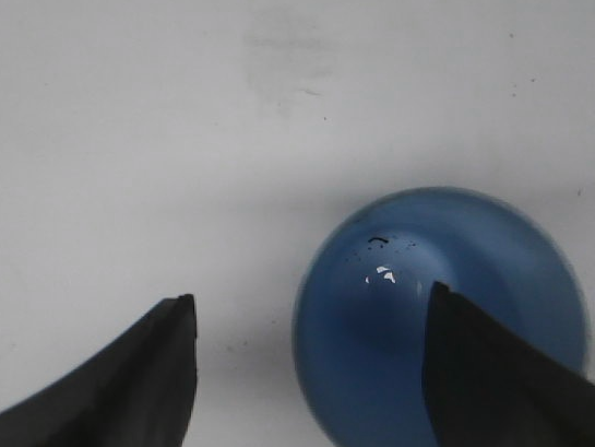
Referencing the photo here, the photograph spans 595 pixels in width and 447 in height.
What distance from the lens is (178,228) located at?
0.731 ft

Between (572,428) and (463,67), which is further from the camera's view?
(463,67)

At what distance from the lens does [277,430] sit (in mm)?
220

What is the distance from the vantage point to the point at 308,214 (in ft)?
0.727

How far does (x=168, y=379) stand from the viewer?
4.05 inches

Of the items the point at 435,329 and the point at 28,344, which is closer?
the point at 435,329

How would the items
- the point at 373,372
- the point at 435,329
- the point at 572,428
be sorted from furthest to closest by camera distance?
the point at 373,372 → the point at 435,329 → the point at 572,428

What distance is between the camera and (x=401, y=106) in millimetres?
222

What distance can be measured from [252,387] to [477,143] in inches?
5.35

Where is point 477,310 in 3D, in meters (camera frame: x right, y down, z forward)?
(0.037, 0.018, 0.110)

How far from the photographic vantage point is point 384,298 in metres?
0.218

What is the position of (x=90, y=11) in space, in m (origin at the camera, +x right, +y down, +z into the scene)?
(-0.087, -0.089, 0.226)

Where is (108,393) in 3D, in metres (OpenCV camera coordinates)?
(-0.027, 0.024, 0.079)

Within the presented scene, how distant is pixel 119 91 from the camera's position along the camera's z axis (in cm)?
22.4

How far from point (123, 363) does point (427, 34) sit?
0.187 m

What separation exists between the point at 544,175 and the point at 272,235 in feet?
0.377

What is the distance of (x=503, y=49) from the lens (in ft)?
0.725

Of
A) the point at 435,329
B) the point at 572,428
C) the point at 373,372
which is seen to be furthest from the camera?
the point at 373,372

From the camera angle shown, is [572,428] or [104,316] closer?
[572,428]

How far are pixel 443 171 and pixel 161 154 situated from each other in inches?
4.63

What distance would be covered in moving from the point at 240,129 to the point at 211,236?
0.046 metres

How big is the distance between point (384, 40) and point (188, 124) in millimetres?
89

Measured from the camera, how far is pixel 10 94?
0.740 ft
